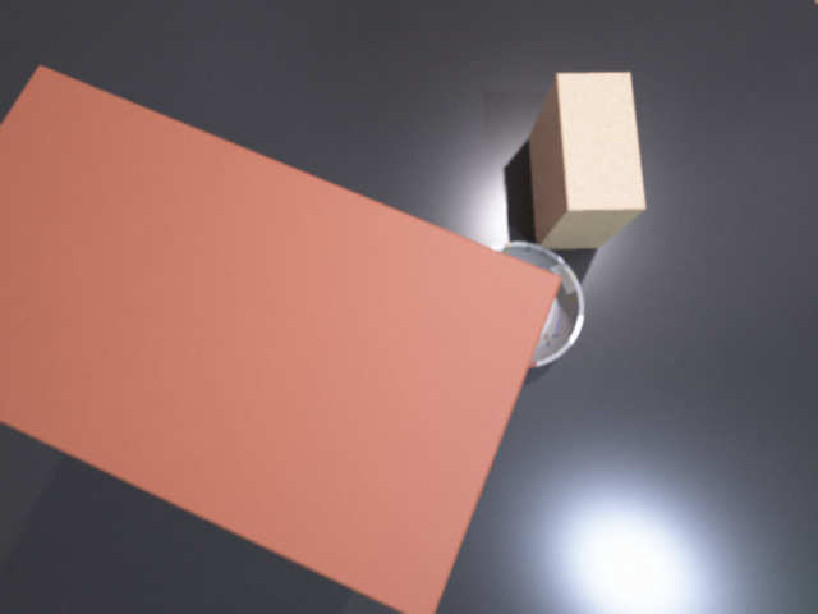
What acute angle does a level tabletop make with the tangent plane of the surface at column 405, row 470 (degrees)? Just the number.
0
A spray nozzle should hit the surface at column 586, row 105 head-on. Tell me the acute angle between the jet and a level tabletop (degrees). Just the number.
90
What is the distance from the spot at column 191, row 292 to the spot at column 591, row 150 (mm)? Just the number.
282
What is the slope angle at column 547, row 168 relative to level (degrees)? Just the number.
90
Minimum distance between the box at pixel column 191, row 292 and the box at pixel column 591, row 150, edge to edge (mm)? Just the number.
106
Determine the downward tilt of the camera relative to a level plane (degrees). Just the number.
79
